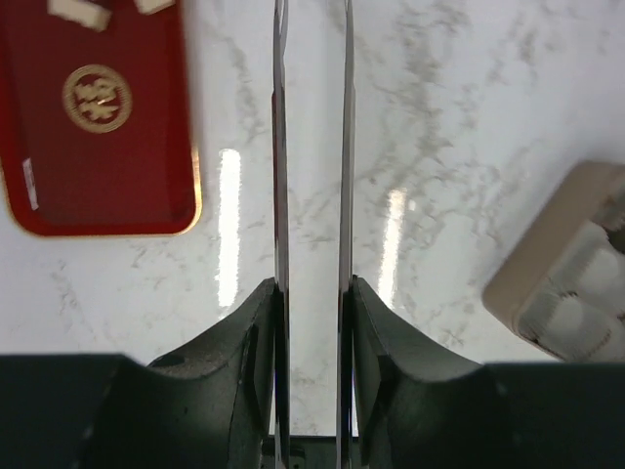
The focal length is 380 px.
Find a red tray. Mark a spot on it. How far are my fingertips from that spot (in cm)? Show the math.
Where the fingertips would meet: at (313, 283), depth ≈ 14.9 cm
Red tray: at (99, 155), depth ≈ 34.2 cm
Ahead = object depth - fingertip depth = 34.2 - 14.9 = 19.3 cm
Right of the fingertips ≈ -19.6 cm
Down from the fingertips ≈ -9.1 cm
Total distance = √(ahead² + right² + down²) = √(19.3² + (-19.6)² + (-9.1)²) = 29.0 cm
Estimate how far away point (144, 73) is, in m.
0.327
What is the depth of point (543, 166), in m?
0.376
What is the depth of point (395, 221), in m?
0.380
